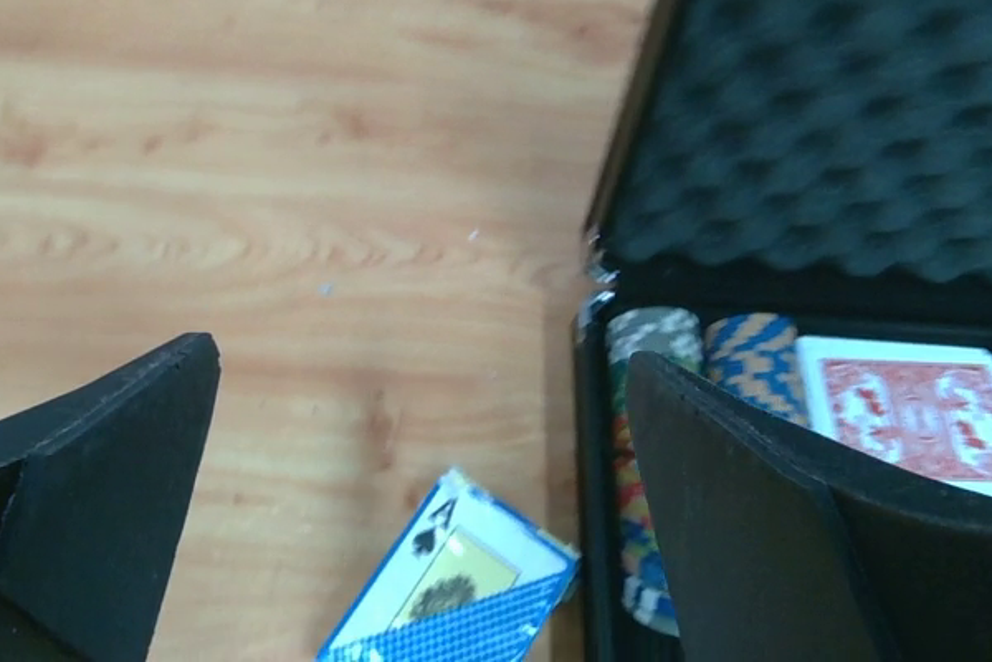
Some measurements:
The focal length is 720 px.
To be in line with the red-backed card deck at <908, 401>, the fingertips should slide 8in to the right.
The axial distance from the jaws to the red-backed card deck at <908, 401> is 3in.
